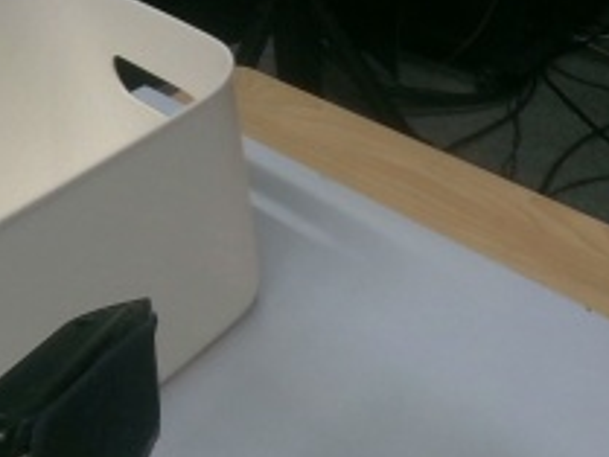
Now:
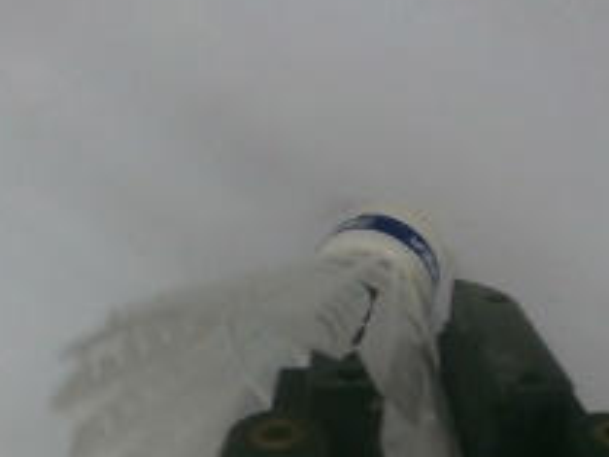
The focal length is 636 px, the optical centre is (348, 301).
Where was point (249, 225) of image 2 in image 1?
out of view
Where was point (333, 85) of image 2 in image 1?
out of view
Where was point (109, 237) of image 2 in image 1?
out of view
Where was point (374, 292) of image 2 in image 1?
out of view
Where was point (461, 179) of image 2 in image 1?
out of view
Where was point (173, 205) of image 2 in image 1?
out of view
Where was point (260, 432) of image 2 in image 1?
on the gripper
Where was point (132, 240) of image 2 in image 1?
out of view
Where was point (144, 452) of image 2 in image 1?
out of view
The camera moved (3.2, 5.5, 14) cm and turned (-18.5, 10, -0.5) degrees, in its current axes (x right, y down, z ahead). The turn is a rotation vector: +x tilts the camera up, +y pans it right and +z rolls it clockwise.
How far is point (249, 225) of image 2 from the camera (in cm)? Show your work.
In image 1: out of view, so can't triangulate
Depth ≈ 15.4 cm
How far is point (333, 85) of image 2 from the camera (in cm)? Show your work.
In image 1: out of view, so can't triangulate
Depth ≈ 17.3 cm
